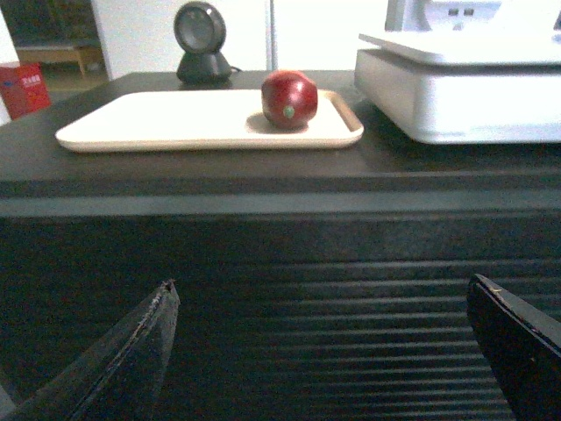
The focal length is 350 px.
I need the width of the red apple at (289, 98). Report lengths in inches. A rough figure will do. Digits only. 2
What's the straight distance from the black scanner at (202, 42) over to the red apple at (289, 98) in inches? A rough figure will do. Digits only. 15
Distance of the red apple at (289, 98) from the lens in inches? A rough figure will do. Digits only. 14
